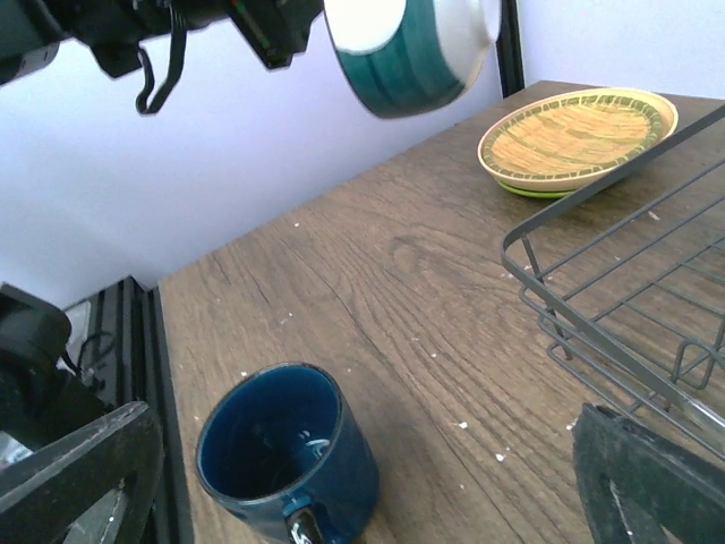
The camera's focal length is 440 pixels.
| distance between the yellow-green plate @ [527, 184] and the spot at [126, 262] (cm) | 56.8 |
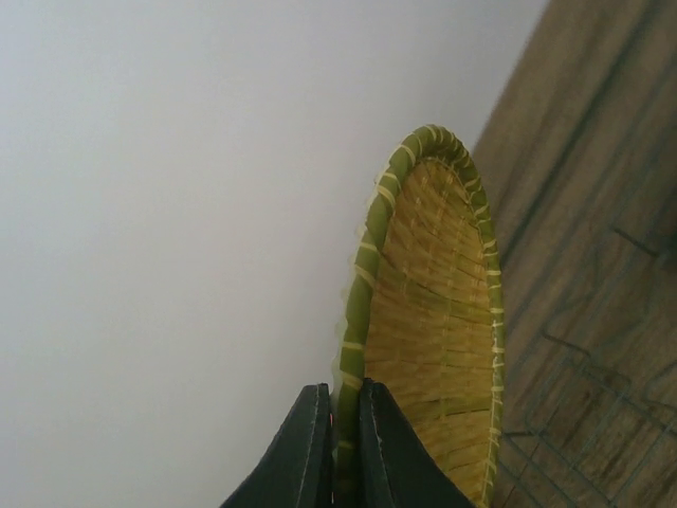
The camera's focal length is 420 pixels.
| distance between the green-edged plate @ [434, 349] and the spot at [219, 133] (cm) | 26.8 |
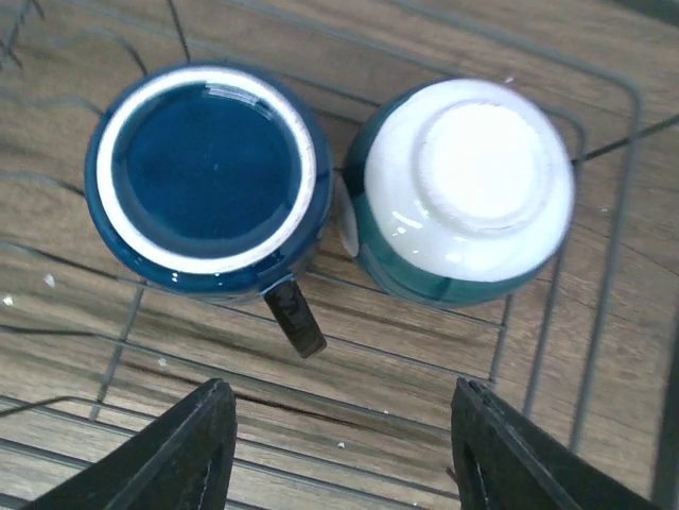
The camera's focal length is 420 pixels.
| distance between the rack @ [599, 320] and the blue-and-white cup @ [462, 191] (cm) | 16.0 |
